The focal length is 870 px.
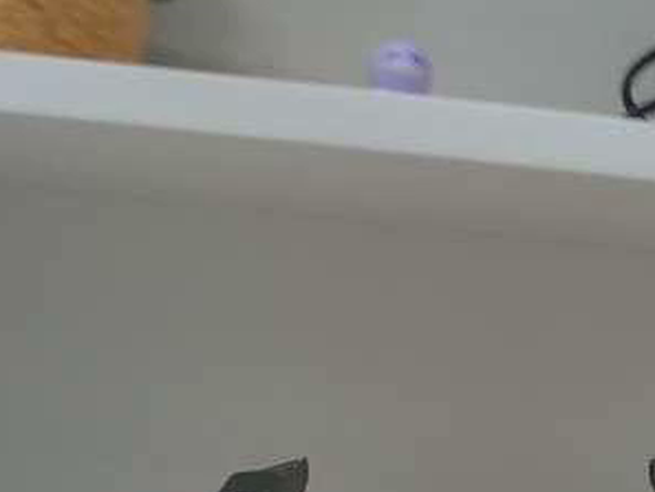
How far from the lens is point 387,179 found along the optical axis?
32.1cm

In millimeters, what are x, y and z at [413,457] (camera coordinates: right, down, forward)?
(49, 121, 487)

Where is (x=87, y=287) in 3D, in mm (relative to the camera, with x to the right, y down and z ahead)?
(-134, 25, 509)

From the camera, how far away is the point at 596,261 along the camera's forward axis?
0.484 metres

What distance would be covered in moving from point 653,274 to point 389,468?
0.620 feet

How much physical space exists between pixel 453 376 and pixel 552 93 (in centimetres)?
17.4

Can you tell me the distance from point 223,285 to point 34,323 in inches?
4.28

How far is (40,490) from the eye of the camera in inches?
19.84

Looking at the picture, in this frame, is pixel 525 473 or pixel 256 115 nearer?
pixel 256 115

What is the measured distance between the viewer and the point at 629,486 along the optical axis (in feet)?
1.559

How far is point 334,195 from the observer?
391 millimetres

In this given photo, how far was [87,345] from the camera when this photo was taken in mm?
507

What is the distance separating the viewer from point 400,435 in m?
0.488

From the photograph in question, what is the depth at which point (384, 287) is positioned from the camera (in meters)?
0.494

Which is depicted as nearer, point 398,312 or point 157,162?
point 157,162

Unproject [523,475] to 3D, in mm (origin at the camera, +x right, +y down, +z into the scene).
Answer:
(112, 132, 481)

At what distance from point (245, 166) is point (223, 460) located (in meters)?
0.225

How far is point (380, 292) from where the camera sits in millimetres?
494

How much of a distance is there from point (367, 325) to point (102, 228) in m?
0.159

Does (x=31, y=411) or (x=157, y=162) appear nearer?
(x=157, y=162)

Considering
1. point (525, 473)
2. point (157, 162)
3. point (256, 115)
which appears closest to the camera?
point (256, 115)

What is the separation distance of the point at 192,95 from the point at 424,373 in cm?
27.1

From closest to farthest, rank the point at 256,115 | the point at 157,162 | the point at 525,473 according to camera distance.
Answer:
1. the point at 256,115
2. the point at 157,162
3. the point at 525,473
